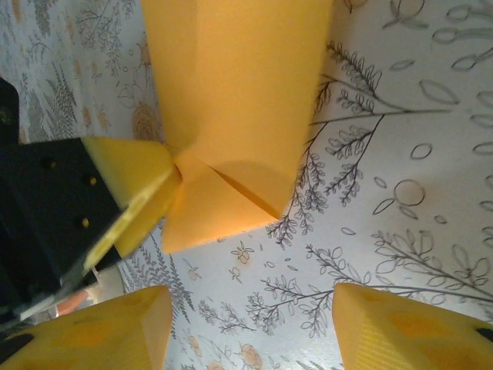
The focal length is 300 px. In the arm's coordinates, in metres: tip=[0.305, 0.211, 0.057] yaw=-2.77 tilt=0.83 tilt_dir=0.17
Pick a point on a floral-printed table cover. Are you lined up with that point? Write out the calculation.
Floral-printed table cover: at (389, 211)
Spot straight below the gripper: (331, 249)
Error right in the image ≈ 0.020 m
Error up in the image ≈ 0.022 m
Image right, in the arm's axes = (cos(yaw), sin(yaw)) = (cos(-2.77), sin(-2.77)) = (-0.932, -0.363)
Image up, in the arm's axes = (-sin(yaw), cos(yaw)) = (0.363, -0.932)
Move = error right * image right + error up * image up = 0.020 * (-0.932, -0.363) + 0.022 * (0.363, -0.932) = (-0.011, -0.028) m
Target = tip + move = (0.305, 0.211) + (-0.011, -0.028) = (0.294, 0.183) m
Length of the move = sqrt((-0.011)^2 + (-0.028)^2) = 0.030 m
Lined up (within 0.02 m)? 0.030 >= 0.02, so no
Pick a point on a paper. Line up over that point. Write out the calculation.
Paper: at (236, 65)
Spot straight below the gripper: (331, 249)
Error right in the image ≈ -0.046 m
Error up in the image ≈ 0.073 m
Image right, in the arm's axes = (cos(yaw), sin(yaw)) = (cos(-2.77), sin(-2.77)) = (-0.932, -0.363)
Image up, in the arm's axes = (-sin(yaw), cos(yaw)) = (0.363, -0.932)
Move = error right * image right + error up * image up = -0.046 * (-0.932, -0.363) + 0.073 * (0.363, -0.932) = (0.069, -0.051) m
Target = tip + move = (0.305, 0.211) + (0.069, -0.051) = (0.374, 0.160) m
Length of the move = sqrt(0.069^2 + (-0.051)^2) = 0.086 m
Lined up already (within 0.02 m)? 0.086 >= 0.02, so no
